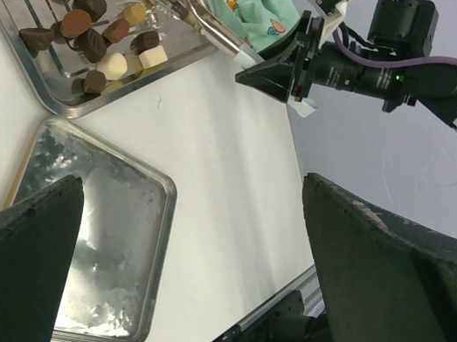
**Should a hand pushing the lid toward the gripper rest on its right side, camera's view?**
no

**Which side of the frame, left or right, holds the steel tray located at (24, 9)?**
left

